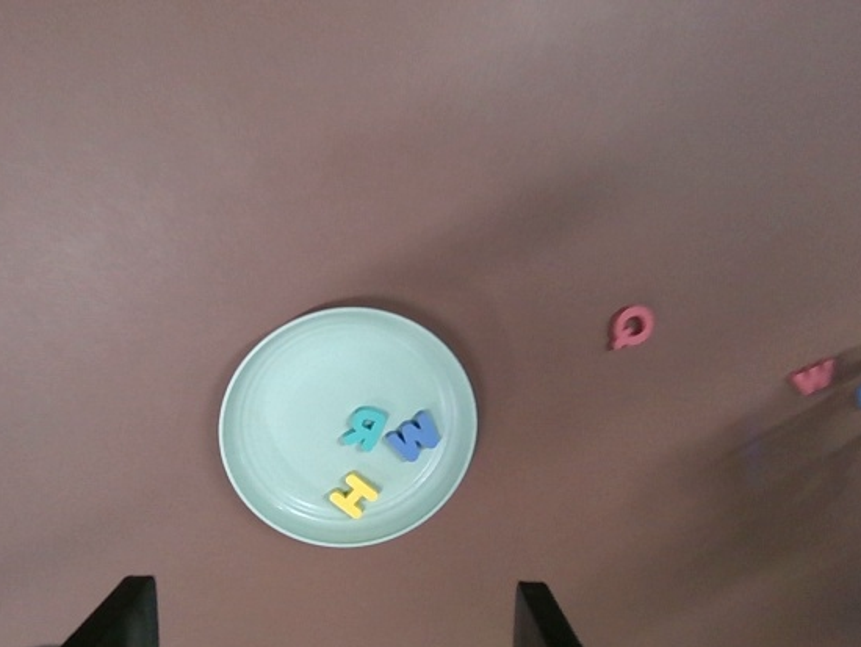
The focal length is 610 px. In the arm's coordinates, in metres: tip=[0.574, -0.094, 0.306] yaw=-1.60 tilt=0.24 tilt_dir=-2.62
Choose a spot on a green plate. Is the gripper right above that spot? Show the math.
Green plate: pixel (334, 361)
Where the gripper would land: (309, 348)
Gap right in the image ≈ 0.018 m
Gap up in the image ≈ -0.011 m
Image right, in the arm's axes = (cos(yaw), sin(yaw)) = (cos(-1.60), sin(-1.60)) = (-0.029, -1.000)
Image up, in the arm's axes = (-sin(yaw), cos(yaw)) = (1.000, -0.029)
Move = gap right × image right + gap up × image up = 0.018 × (-0.029, -1.000) + (-0.011) × (1.000, -0.029) = (-0.012, -0.018) m
Target = tip + move = (0.574, -0.094) + (-0.012, -0.018) = (0.562, -0.112) m
Length of the move = √((-0.012)² + (-0.018)²) = 0.022 m
Lined up (within 0.02 m)? 0.022 ≥ 0.02, so no
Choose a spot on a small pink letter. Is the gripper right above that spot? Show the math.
Small pink letter: pixel (633, 321)
Where the gripper would land: (309, 348)
Gap right in the image ≈ 0.266 m
Gap up in the image ≈ 0.008 m
Image right, in the arm's axes = (cos(yaw), sin(yaw)) = (cos(-1.60), sin(-1.60)) = (-0.029, -1.000)
Image up, in the arm's axes = (-sin(yaw), cos(yaw)) = (1.000, -0.029)
Move = gap right × image right + gap up × image up = 0.266 × (-0.029, -1.000) + 0.008 × (1.000, -0.029) = (0.000, -0.266) m
Target = tip + move = (0.574, -0.094) + (0.000, -0.266) = (0.574, -0.360) m
Length of the move = √(0.000² + (-0.266)²) = 0.266 m
Lined up (within 0.02 m)? 0.266 ≥ 0.02, so no
